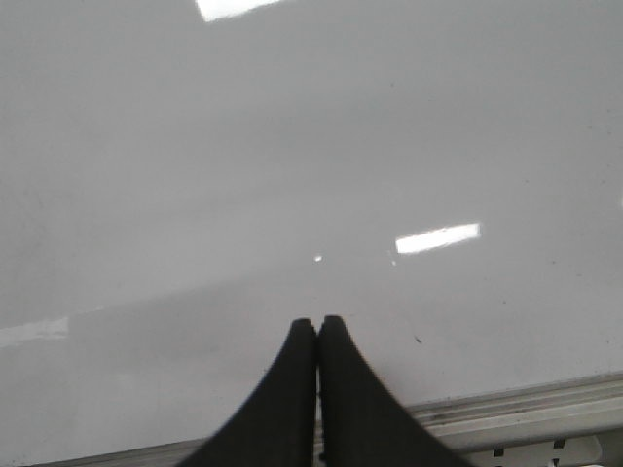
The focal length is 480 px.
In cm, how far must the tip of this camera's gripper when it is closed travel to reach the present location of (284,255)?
8.7

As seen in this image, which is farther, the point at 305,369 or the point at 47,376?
the point at 47,376

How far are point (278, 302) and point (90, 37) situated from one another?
0.455 ft

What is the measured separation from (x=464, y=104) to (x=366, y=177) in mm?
49

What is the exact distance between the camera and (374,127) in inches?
7.73

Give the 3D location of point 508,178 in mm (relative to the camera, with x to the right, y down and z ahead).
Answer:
(77, -18, 192)

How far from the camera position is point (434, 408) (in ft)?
0.612

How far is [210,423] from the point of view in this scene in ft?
0.664

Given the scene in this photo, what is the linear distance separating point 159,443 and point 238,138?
0.438ft

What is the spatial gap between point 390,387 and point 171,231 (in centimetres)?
11.3

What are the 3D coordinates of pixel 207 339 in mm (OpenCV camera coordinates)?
(-46, 50, 205)

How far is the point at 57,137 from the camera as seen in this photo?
20.7 cm

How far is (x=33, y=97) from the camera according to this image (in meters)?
0.208

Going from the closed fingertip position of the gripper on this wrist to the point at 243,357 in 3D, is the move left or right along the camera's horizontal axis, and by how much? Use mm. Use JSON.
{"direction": "left", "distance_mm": 31}

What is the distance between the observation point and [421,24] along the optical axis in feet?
0.635

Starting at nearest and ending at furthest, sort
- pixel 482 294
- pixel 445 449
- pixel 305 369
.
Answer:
pixel 445 449 < pixel 305 369 < pixel 482 294

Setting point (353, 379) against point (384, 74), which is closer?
point (353, 379)

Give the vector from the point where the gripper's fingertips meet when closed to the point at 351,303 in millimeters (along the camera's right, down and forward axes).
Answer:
(15, 1, 81)

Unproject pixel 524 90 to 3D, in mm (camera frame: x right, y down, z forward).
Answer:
(83, -53, 191)

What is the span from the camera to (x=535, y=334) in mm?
191

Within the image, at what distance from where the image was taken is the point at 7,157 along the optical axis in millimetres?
209

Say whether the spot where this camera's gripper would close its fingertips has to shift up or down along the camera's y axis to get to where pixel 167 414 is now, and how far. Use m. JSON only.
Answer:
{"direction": "down", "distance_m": 0.050}

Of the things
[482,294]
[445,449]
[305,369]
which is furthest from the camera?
[482,294]

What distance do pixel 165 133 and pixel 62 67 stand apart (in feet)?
0.174

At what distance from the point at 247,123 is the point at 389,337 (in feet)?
0.352

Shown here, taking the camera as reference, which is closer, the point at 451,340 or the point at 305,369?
the point at 305,369

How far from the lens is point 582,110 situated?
18.9 centimetres
